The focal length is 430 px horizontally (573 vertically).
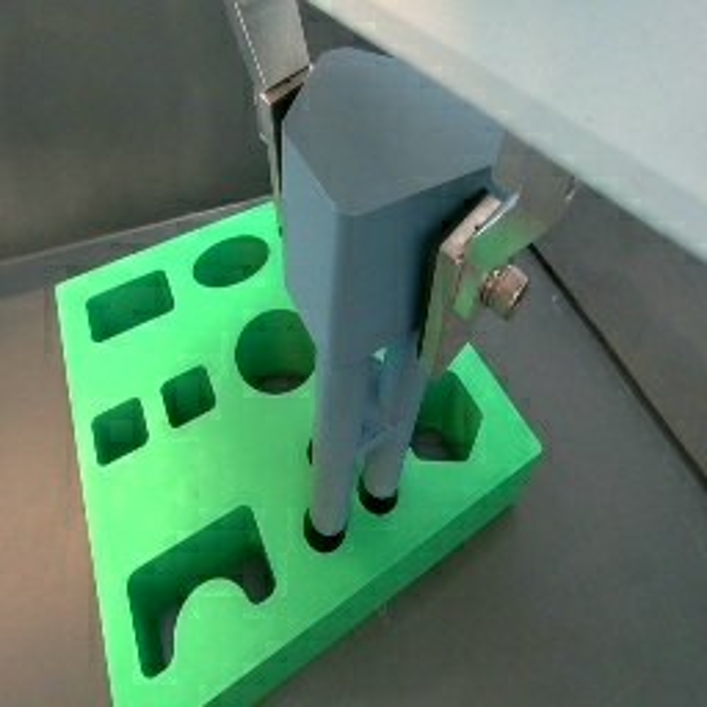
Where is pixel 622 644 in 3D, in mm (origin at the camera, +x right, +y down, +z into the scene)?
(156, 123, 240)

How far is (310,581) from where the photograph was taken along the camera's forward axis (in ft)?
0.664

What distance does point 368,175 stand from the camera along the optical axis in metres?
0.112

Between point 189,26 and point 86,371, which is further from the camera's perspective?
point 189,26

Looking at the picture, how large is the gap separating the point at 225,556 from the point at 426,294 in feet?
0.551

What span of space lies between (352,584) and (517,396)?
182 millimetres

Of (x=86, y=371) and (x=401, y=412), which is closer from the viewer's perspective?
(x=401, y=412)

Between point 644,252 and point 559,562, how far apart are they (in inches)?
7.87

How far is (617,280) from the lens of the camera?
344 mm

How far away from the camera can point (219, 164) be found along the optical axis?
0.404 metres

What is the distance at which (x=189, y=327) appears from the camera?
277 mm

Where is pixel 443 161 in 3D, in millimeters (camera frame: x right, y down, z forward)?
(26, -39, 115)

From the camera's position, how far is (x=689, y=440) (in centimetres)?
29.6

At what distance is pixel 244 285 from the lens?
0.975 ft

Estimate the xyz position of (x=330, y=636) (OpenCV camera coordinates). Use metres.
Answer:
(-0.008, 0.110, 0.222)

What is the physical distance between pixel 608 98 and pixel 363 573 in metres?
0.182

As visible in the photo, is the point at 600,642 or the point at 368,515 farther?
the point at 600,642

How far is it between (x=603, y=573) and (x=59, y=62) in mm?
467

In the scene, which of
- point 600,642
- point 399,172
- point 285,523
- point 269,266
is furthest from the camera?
point 269,266

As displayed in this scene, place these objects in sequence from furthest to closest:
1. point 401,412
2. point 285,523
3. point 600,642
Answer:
point 600,642 → point 285,523 → point 401,412

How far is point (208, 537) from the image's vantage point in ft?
0.719

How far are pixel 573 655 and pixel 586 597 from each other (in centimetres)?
2.8

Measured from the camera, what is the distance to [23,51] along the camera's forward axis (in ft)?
1.043
